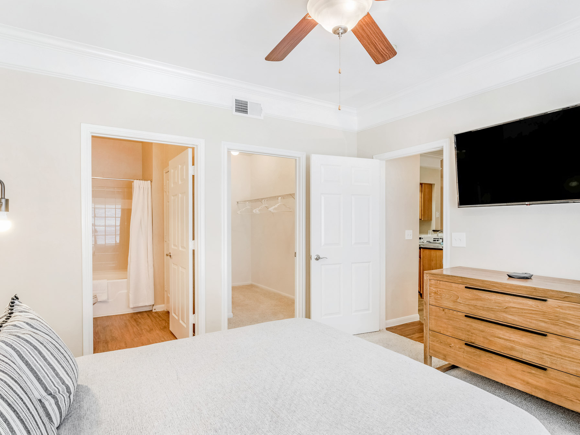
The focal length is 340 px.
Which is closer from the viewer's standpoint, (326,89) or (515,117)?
(515,117)

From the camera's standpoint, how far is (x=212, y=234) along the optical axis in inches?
125

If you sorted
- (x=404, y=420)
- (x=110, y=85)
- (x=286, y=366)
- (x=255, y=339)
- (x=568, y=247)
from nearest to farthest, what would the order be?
(x=404, y=420) < (x=286, y=366) < (x=255, y=339) < (x=568, y=247) < (x=110, y=85)

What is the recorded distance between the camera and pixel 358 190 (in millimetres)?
3720

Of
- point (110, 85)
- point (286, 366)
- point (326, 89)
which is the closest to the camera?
point (286, 366)

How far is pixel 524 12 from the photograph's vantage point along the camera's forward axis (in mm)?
2115

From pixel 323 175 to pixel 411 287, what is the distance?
1.88m

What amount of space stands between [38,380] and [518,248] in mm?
2957

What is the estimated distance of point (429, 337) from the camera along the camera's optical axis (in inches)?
106

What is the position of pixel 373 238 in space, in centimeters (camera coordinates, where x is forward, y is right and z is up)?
(379, 95, -24)

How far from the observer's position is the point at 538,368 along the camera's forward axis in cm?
202

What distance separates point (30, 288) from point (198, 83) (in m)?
2.12

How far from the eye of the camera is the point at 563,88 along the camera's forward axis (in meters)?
2.32

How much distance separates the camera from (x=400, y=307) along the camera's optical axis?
411cm

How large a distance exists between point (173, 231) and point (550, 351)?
11.3 ft

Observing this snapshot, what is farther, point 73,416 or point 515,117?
point 515,117

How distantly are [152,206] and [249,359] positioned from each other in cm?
379

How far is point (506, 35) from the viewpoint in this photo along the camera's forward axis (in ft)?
7.82

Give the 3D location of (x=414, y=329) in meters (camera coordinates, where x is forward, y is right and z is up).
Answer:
(3.89, 1.46, -1.31)

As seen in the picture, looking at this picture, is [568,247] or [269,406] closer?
[269,406]

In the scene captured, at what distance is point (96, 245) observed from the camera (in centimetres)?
534

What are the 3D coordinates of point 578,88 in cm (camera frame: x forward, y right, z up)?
(224, 198, 88)

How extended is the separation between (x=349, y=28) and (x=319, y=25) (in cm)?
72
